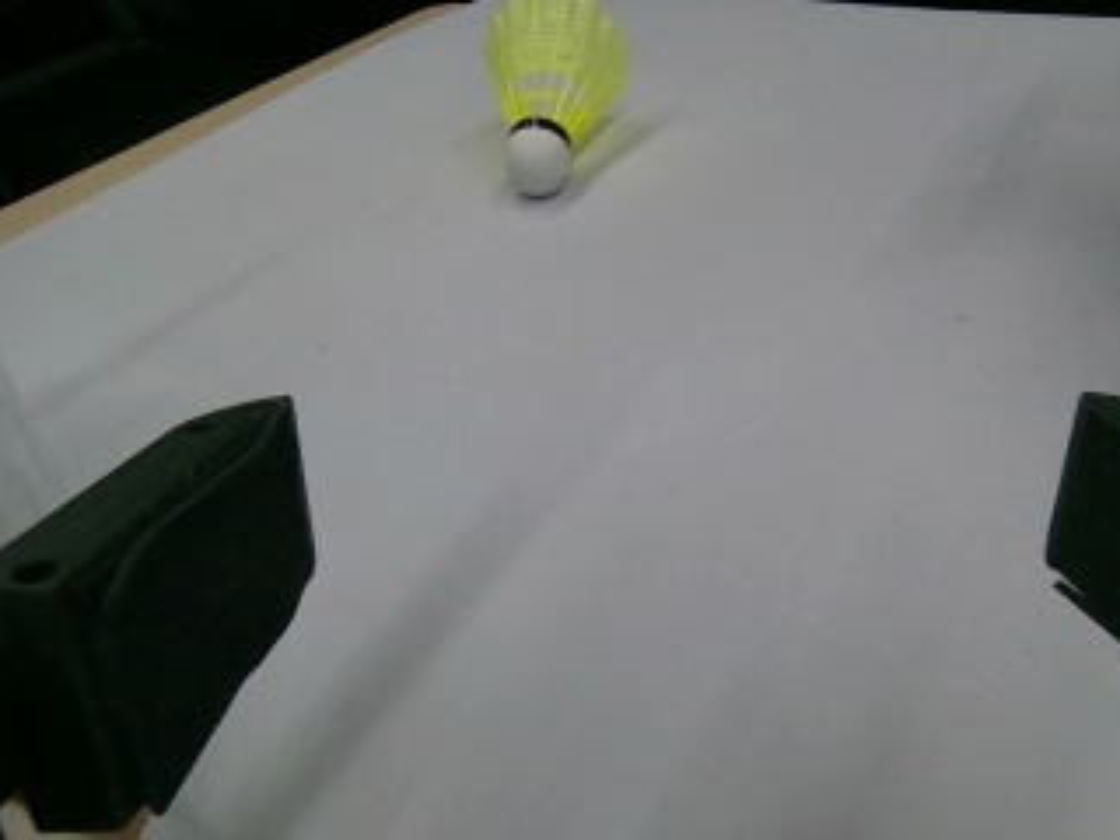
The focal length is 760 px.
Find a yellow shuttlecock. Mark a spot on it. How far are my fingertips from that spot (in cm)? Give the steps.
Where the fingertips would meet: pixel (694, 433), depth ≈ 11.2 cm
Yellow shuttlecock: pixel (558, 43), depth ≈ 31.2 cm
Forward = object depth - fingertip depth = 31.2 - 11.2 = 20.0 cm
Right of the fingertips ≈ -3.8 cm
Down from the fingertips ≈ -15.7 cm
Straight-line distance = √(forward² + right² + down²) = √(20.0² + (-3.8)² + (-15.7)²) = 25.7 cm
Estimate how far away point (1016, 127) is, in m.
0.323
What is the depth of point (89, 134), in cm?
102.3
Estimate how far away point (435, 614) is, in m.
0.178
